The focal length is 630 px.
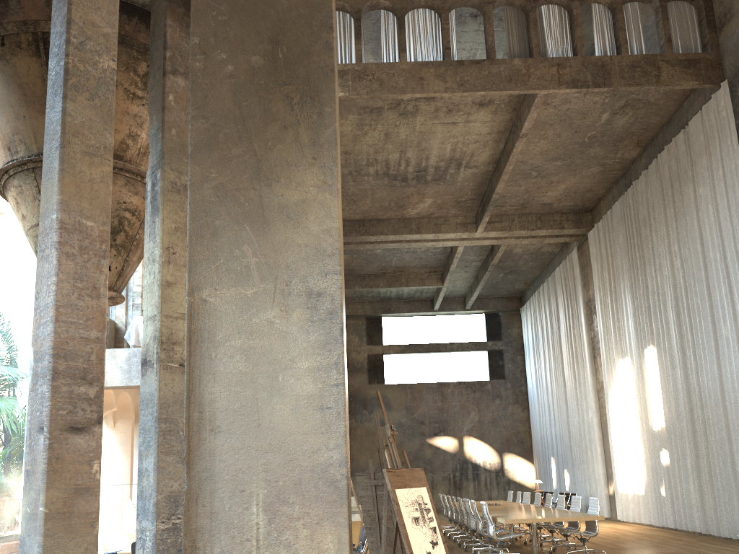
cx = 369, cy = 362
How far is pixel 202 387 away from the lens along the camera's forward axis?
170 inches

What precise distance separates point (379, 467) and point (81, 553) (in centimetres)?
2436

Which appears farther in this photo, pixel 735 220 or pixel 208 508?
pixel 735 220

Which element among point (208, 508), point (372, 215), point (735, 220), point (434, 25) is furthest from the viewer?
point (372, 215)

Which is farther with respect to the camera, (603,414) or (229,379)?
(603,414)

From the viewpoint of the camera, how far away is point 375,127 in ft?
47.4

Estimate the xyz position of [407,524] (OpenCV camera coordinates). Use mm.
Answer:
(250, 1065, 4183)

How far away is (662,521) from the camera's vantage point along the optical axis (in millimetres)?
15302

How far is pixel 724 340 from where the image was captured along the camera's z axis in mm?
12384

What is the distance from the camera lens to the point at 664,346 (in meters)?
14.9

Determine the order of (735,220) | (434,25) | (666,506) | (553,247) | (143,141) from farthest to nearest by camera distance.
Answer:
(553,247), (666,506), (434,25), (735,220), (143,141)

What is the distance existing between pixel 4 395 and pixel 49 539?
49.1 m

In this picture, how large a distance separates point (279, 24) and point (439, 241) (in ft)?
51.4

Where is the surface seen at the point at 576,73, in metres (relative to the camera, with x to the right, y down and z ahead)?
(4.04, -5.64, 12.39)

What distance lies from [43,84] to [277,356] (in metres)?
4.37

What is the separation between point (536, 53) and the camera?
12466 mm

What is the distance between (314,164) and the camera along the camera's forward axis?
4.63 m

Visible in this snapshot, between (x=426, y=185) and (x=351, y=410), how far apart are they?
12.9m

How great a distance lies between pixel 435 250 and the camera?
2247 centimetres

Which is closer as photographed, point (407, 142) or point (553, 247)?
point (407, 142)

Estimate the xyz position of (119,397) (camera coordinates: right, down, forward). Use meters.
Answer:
(-5.34, 0.75, 13.54)

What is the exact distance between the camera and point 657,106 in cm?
1406

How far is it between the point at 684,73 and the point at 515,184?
18.4ft
